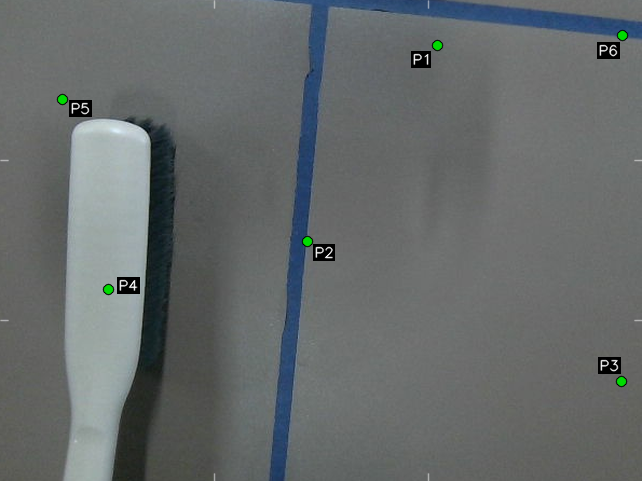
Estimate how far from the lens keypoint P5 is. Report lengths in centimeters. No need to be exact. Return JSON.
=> {"value_cm": 30}
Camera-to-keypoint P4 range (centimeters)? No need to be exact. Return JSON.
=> {"value_cm": 27}
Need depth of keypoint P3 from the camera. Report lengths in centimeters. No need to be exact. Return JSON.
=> {"value_cm": 33}
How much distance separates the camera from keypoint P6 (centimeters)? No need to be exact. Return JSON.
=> {"value_cm": 30}
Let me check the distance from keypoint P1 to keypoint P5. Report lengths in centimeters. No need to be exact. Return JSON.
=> {"value_cm": 23}
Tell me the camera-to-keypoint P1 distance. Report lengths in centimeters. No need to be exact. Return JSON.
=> {"value_cm": 30}
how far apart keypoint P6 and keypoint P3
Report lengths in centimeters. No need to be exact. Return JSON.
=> {"value_cm": 22}
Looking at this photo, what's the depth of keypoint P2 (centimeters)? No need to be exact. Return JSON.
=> {"value_cm": 31}
